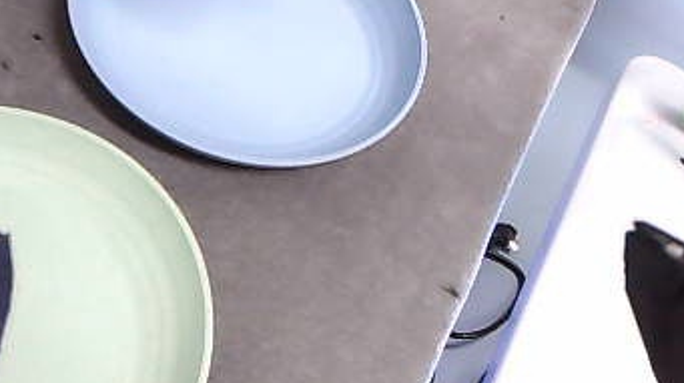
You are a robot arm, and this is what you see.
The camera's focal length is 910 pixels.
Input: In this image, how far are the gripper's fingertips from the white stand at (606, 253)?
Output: about 39.5 cm
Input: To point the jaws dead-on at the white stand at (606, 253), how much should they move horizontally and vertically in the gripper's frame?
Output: 15.4 cm to the right and 19.0 cm down
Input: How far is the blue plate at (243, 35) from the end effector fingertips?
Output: about 38.6 cm
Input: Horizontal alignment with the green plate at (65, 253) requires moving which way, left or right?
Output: left
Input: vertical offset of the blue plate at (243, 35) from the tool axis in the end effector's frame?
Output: 8.7 cm down
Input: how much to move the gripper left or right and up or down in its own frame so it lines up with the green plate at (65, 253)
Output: 11.2 cm to the left and 14.3 cm down
